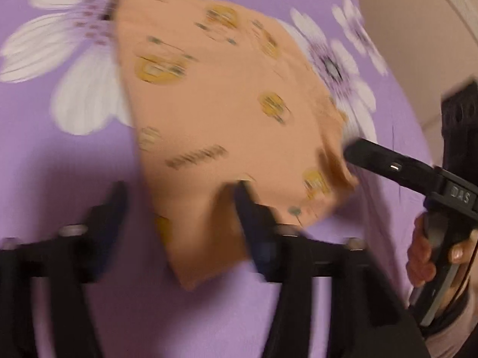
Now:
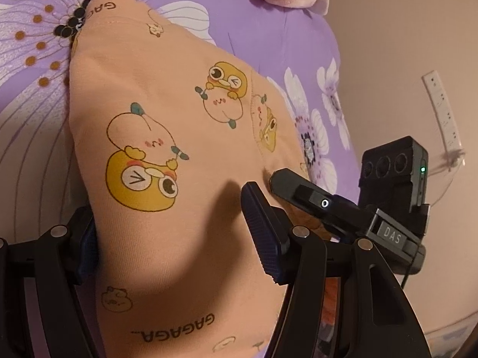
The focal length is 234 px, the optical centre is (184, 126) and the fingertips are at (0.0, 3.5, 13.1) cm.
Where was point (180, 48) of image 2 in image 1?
[180, 4]
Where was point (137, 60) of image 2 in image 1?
[152, 15]
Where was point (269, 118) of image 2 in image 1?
[267, 36]
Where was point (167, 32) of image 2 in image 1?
out of view
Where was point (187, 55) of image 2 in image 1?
[186, 7]
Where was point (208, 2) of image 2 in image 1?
out of view
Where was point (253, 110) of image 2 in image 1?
[248, 31]
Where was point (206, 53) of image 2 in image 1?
[202, 4]
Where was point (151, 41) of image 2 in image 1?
[160, 5]
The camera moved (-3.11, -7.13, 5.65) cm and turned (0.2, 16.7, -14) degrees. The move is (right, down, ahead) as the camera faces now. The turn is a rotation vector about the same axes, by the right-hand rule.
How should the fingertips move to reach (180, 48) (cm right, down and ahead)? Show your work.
In image 1: (180, 4)
Lens distortion: too large to triangulate
Estimated depth ≈ 13.8 cm
Right of the camera ≈ -0.2 cm
Down from the camera ≈ -4.8 cm
Offset = (right, down, depth) − fingertips = (-0.2, -4.8, 13.8) − (0.0, 3.5, 13.1) = (-0.2, -8.3, 0.7) cm
Would the fingertips close on that exact spot? no
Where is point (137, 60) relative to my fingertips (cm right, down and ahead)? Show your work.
In image 1: (152, 15)
Lens distortion: too large to triangulate
Estimated depth ≈ 11.6 cm
Right of the camera = (x − centre x) × depth ÷ focal length = (137 − 184) × 11.6 ÷ 234 = -2.3 cm
Down from the camera = (y − centre y) × depth ÷ focal length = (60 − 126) × 11.6 ÷ 234 = -3.3 cm
Offset = (right, down, depth) − fingertips = (-2.3, -3.3, 11.6) − (0.0, 3.5, 13.1) = (-2.3, -6.8, -1.5) cm
Would the fingertips close on that exact spot? no
